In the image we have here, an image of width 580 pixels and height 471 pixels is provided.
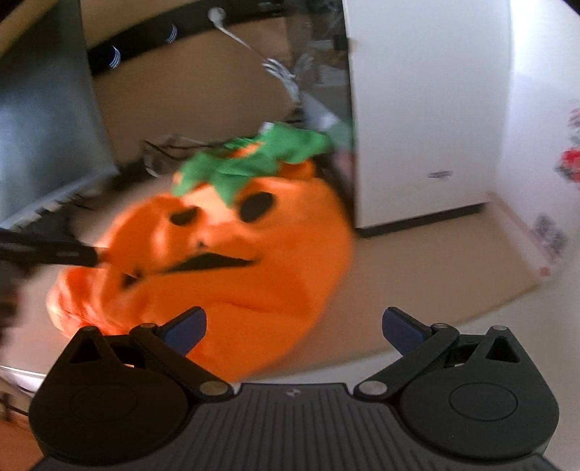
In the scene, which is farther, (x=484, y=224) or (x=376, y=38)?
(x=484, y=224)

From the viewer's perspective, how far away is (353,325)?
0.24m

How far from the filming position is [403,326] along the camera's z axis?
103mm

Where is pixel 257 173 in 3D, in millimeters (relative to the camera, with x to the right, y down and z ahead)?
(-51, -96, 373)

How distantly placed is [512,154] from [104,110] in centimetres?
86.2

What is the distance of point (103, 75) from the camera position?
45.8 cm

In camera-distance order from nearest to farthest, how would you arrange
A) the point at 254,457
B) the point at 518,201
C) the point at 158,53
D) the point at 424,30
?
the point at 254,457 < the point at 424,30 < the point at 518,201 < the point at 158,53

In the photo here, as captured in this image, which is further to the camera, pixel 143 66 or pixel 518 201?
pixel 143 66

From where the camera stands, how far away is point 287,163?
383 mm

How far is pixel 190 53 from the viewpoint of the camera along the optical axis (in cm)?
48.5

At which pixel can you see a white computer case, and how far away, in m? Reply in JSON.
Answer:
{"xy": [417, 127], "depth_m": 0.231}

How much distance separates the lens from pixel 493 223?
0.30 m

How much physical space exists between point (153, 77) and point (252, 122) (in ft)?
0.94

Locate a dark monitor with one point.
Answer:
(40, 109)

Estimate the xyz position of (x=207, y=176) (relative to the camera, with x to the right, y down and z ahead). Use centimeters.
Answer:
(-13.3, -10.0, 39.7)

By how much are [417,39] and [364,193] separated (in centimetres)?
17.0

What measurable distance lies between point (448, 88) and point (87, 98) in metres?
0.58

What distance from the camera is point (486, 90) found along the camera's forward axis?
202 mm

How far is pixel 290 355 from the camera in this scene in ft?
0.74
